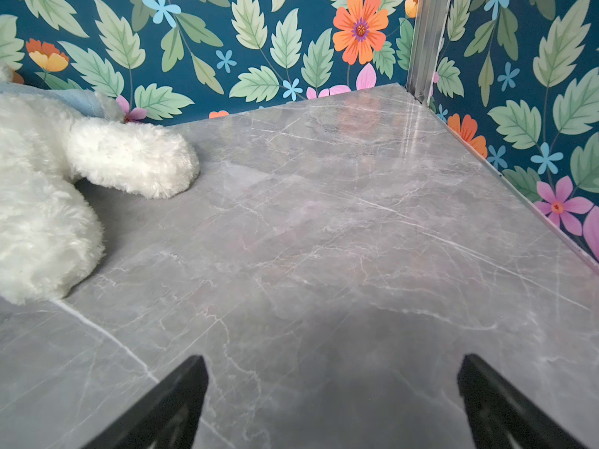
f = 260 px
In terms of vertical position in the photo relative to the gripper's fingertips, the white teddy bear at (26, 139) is further up.
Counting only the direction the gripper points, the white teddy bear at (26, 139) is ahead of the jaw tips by 15.0 cm.
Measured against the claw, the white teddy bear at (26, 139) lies left.
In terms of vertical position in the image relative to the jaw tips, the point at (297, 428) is further down.
